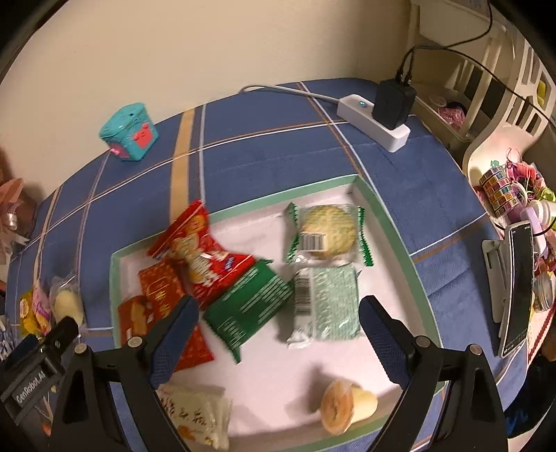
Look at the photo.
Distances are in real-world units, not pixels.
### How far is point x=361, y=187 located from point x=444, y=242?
124 mm

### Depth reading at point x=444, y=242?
193 mm

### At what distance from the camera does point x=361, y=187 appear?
205 mm

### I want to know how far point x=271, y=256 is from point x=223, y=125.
234 mm

